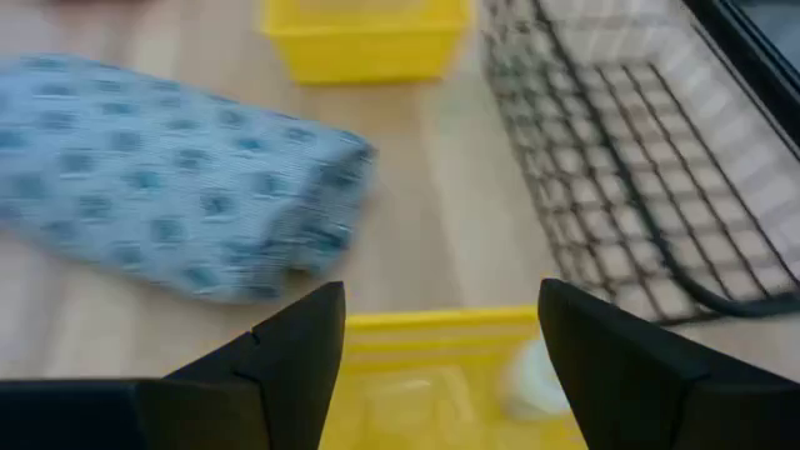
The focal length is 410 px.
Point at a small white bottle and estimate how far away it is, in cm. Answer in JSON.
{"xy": [535, 380], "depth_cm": 18.6}
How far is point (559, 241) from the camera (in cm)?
27.0
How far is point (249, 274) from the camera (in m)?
0.20
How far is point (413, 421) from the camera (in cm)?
21.1
